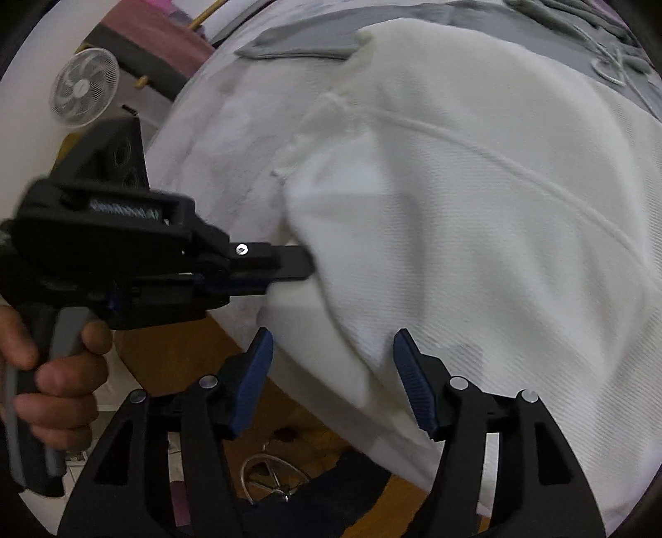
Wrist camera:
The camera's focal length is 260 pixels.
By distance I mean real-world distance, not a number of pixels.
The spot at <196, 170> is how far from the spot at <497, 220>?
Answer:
403 mm
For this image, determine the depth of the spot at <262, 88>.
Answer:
327 mm
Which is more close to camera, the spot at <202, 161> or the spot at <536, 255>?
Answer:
The spot at <536, 255>
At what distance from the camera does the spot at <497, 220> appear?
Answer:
139 mm
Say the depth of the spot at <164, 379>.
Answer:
1183 mm
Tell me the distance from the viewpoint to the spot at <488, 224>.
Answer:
139 mm
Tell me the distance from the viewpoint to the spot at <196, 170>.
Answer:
345 mm
